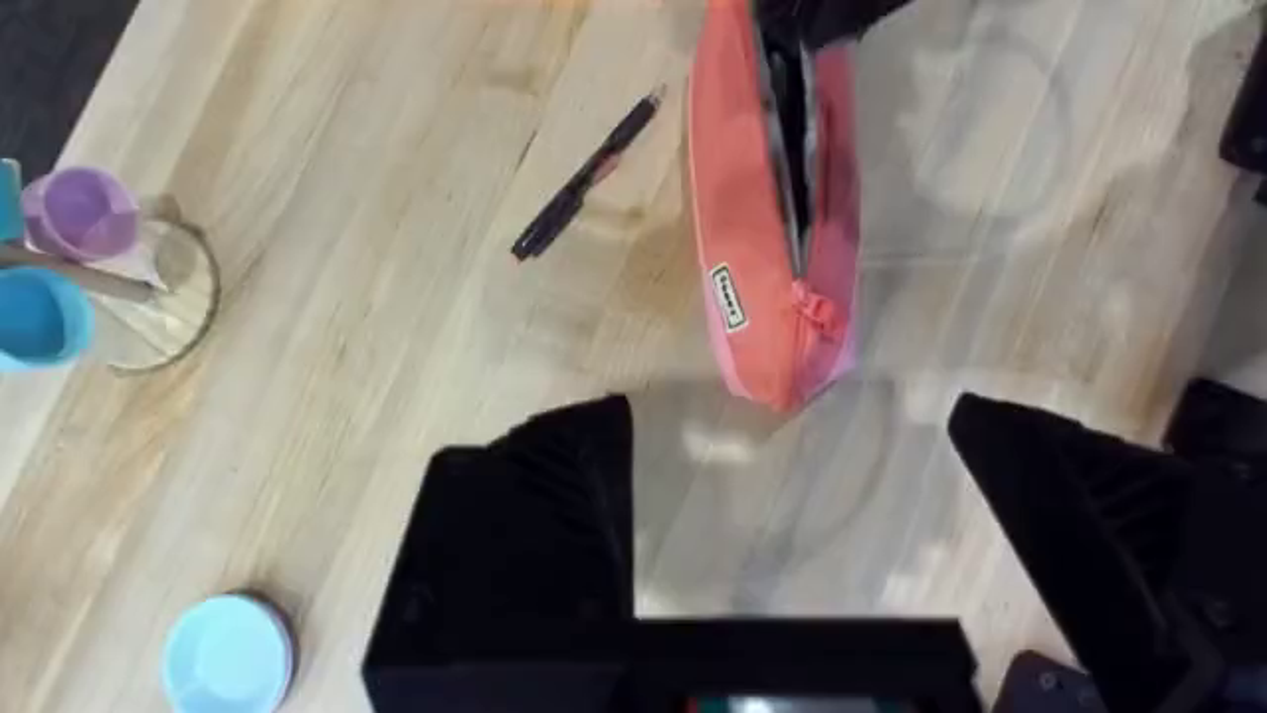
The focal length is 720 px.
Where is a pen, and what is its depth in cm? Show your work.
Position in the image: (565, 204)
Endpoints: (518, 258), (661, 97)
Apparent size = √((661 - 518)² + (258 - 97)²) = 215 px
Physical size ≈ 13.7 cm
Depth = focal length × physical size / apparent size = 720 × 13.7 / 215 = 45.9 cm
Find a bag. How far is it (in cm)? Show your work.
Position in the image: (773, 76)
Endpoints: (692, 183), (858, 207)
Apparent size = √((858 - 692)² + (207 - 183)²) = 168 px
Physical size ≈ 8.6 cm
Depth = focal length × physical size / apparent size = 720 × 8.6 / 168 = 36.9 cm
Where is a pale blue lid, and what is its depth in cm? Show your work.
Position in the image: (230, 652)
Endpoints: (165, 653), (292, 653)
Apparent size = 292 - 165 = 127 px
Physical size ≈ 8.1 cm
Depth = focal length × physical size / apparent size = 720 × 8.1 / 127 = 45.9 cm
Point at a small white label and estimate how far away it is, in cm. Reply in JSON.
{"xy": [723, 284], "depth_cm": 38.2}
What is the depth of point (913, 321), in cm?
42.2
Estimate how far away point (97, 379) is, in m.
0.485
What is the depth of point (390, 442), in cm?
45.2
